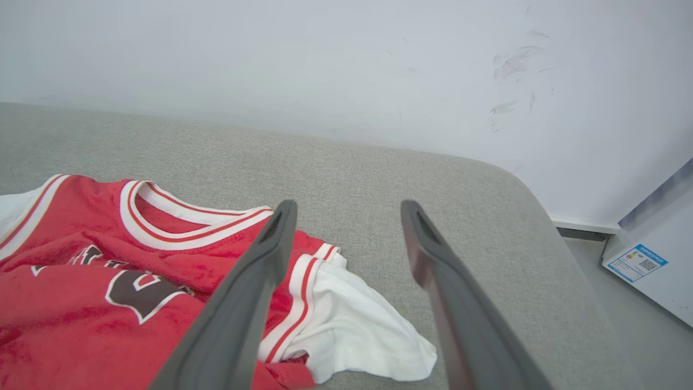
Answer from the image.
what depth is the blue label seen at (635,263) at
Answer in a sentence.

Relative to the camera, the blue label seen at (635,263) sits at a depth of 64.9 cm.

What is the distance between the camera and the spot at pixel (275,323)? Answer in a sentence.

From where the picture was taken, the spot at pixel (275,323) is about 19.8 cm away.

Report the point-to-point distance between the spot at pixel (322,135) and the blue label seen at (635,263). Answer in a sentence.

A straight line from the spot at pixel (322,135) to the blue label seen at (635,263) would be 87.7 cm long.

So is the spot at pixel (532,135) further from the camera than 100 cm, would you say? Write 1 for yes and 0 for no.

0

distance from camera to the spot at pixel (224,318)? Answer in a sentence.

Seen from the camera, the spot at pixel (224,318) lies at a depth of 6.4 cm.

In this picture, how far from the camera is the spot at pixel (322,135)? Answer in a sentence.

The camera sees the spot at pixel (322,135) at a depth of 61.9 cm.

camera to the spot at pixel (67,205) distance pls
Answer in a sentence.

The spot at pixel (67,205) appears at a camera distance of 24.4 cm.

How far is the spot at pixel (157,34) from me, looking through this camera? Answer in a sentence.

Measured from the camera, the spot at pixel (157,34) is 49.6 cm away.

